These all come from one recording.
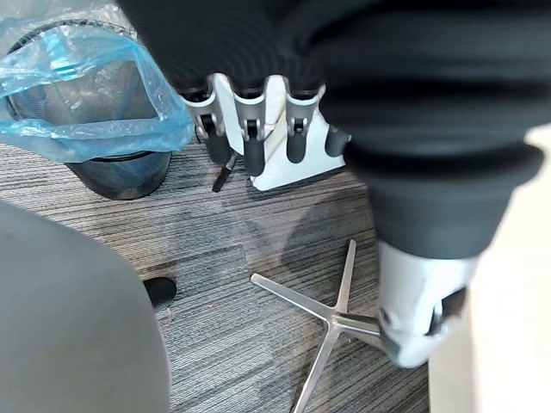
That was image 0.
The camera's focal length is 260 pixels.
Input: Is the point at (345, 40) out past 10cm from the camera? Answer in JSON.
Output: {"value": false}
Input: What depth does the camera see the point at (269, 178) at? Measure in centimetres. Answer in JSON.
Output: {"value_cm": 49.1}
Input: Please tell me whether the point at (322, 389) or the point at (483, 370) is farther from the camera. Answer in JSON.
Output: {"value": "point at (322, 389)"}
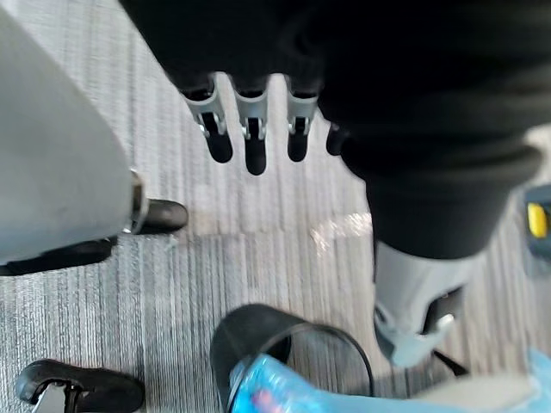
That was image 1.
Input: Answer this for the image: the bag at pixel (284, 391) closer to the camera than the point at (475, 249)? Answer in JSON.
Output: {"value": false}
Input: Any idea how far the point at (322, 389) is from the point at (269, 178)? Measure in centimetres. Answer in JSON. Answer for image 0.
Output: {"value_cm": 52.2}
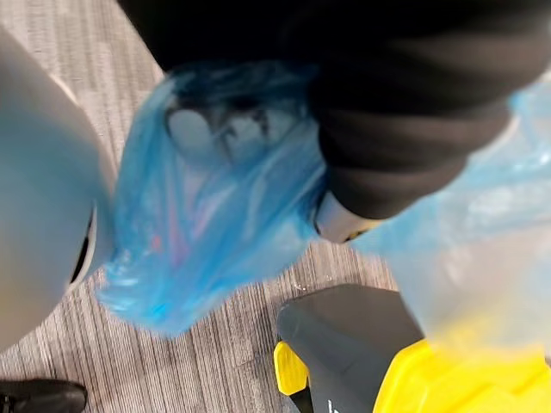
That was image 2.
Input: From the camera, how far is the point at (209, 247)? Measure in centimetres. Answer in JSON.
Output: {"value_cm": 10.8}
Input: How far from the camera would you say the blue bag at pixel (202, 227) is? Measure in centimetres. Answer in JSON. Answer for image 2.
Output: {"value_cm": 10.3}
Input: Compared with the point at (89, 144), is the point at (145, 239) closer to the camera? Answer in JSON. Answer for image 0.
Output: {"value": false}
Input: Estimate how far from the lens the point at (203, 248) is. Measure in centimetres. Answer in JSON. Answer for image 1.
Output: {"value_cm": 53.7}
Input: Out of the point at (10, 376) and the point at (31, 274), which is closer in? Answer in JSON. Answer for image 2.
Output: {"value": "point at (31, 274)"}
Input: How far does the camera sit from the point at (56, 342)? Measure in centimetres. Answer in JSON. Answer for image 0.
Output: {"value_cm": 12.0}
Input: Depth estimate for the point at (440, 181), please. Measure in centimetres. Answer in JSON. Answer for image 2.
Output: {"value_cm": 6.7}
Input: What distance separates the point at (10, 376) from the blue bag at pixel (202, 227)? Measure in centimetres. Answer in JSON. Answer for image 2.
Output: {"value_cm": 58.2}
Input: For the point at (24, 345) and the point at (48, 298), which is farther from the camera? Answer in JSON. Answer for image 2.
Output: {"value": "point at (24, 345)"}
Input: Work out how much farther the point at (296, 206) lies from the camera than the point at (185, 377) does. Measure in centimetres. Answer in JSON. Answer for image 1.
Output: {"value_cm": 12.3}
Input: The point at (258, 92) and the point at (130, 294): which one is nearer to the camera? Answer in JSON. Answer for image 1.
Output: {"value": "point at (258, 92)"}
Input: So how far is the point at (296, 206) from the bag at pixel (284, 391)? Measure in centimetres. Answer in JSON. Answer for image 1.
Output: {"value_cm": 40.9}
